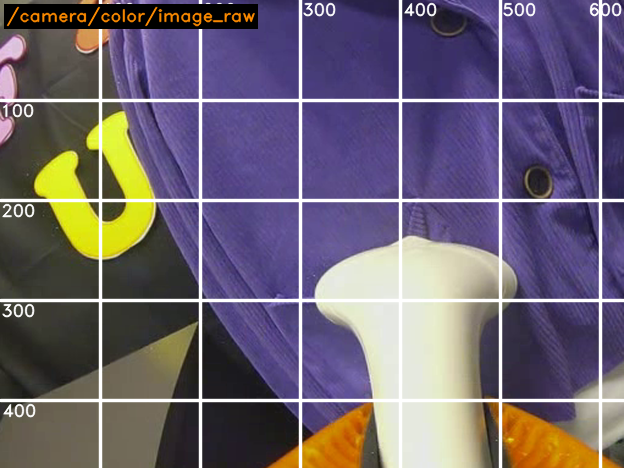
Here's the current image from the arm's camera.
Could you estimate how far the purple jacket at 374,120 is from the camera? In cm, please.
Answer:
23.2
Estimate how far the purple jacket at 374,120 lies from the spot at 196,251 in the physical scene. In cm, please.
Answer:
16.5
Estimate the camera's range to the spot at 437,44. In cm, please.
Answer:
20.5
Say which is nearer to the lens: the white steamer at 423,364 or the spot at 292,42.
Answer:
white steamer at 423,364
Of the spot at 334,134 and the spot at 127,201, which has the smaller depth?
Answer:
spot at 334,134
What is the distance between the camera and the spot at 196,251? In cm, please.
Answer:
29.2
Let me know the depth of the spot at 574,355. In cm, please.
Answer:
23.1
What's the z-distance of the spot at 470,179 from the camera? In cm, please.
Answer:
22.9
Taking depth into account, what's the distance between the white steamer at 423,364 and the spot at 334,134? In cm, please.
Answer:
16.8
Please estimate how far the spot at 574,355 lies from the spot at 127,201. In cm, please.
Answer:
90.8
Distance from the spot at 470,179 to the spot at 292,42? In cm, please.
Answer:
14.9
